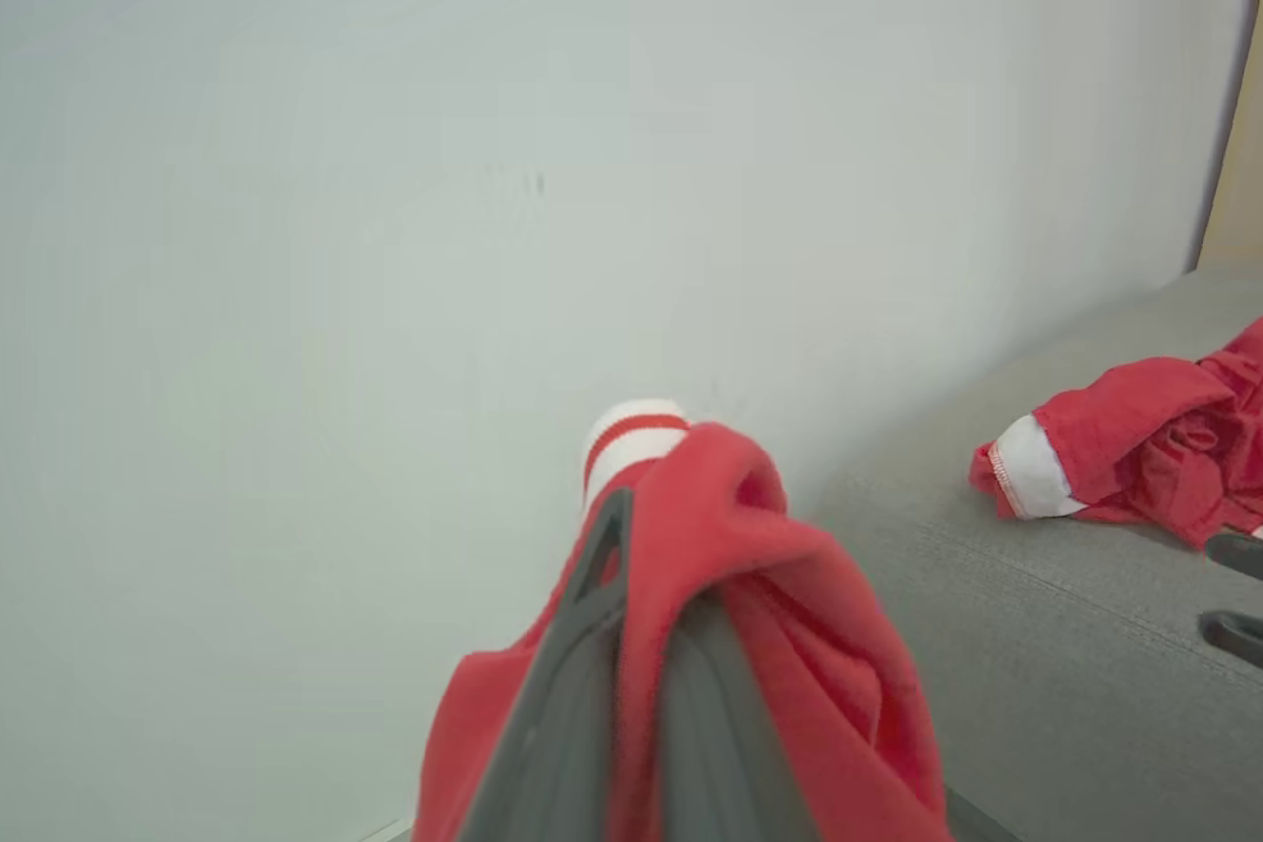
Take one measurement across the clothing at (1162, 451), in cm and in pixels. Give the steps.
Physical size ≈ 12.9 cm
Edge pixels: (1133, 363), (1195, 547)
Size in the image = √((1195 - 1133)² + (547 - 363)²) = 194 px
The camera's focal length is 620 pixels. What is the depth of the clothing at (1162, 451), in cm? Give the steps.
Depth = focal length × physical size / size in the image = 620 × 12.9 / 194 = 41.2 cm
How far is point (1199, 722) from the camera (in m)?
0.356
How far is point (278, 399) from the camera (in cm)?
40.5
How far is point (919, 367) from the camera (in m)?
0.817
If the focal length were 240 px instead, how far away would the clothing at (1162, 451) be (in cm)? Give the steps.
Depth = focal length × physical size / size in the image = 240 × 12.9 / 194 = 16.0 cm
